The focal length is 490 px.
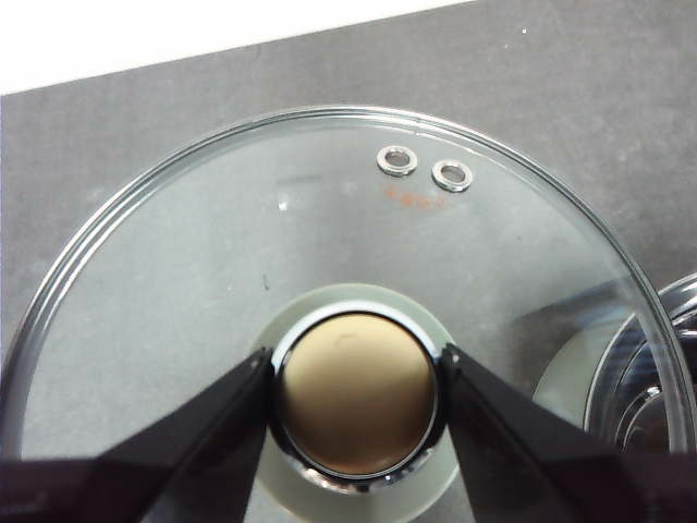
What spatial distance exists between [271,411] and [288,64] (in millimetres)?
535

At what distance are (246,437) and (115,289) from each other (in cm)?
44.0

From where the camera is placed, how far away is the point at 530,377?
411 millimetres

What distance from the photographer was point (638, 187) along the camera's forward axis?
0.458 meters

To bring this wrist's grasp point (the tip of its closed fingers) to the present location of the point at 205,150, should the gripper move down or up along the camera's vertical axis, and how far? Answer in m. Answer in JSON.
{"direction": "up", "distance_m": 0.069}

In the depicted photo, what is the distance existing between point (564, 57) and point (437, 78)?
135 mm

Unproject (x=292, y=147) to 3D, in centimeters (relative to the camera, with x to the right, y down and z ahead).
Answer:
(-6.6, -11.8, 50.8)

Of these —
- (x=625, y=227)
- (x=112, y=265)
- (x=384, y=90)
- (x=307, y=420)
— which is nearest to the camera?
(x=307, y=420)

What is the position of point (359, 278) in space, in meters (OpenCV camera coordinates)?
(0.003, 0.015, 0.457)

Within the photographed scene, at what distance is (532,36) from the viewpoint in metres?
0.544

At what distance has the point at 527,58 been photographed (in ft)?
1.746

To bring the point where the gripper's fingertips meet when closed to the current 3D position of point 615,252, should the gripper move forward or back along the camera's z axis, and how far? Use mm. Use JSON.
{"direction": "forward", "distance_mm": 54}

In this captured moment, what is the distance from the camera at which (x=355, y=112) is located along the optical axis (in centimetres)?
20.9

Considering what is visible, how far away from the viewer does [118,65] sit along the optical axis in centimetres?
56.9

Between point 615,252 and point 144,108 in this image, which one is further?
point 144,108

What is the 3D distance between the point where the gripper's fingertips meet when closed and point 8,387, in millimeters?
109

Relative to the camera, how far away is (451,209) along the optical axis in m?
0.476

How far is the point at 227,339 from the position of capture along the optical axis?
444mm

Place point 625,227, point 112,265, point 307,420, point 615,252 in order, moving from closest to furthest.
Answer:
point 307,420 < point 615,252 < point 625,227 < point 112,265

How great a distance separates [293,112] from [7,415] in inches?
5.76

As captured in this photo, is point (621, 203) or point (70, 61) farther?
point (70, 61)

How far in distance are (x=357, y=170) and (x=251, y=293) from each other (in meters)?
0.163

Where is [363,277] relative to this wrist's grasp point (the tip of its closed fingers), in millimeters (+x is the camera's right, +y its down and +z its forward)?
(6, -13, 325)

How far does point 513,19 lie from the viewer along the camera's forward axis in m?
0.556

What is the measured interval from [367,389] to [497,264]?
1.208 ft

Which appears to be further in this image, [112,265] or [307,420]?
[112,265]

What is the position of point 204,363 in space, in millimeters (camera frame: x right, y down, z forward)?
(-135, 89, 437)
